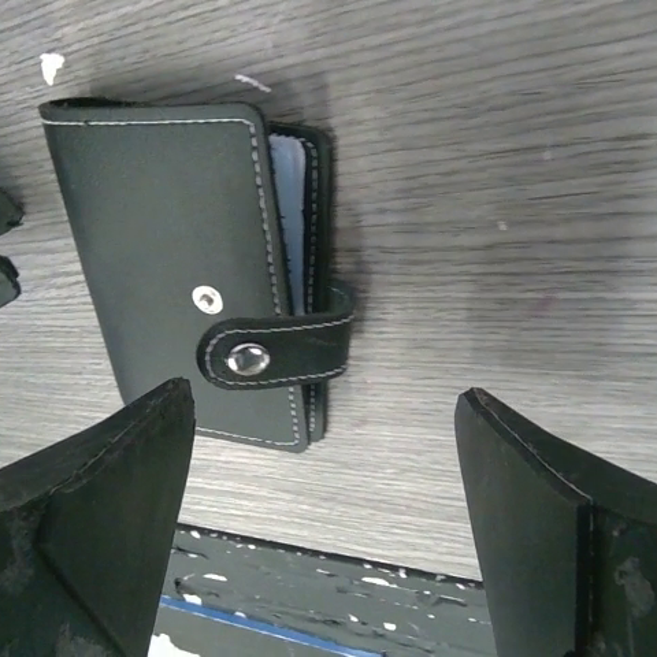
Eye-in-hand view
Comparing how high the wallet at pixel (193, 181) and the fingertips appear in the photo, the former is higher.
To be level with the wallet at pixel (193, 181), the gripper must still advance 39 millimeters.
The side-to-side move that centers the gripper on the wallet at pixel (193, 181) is 32 millimeters to the left.
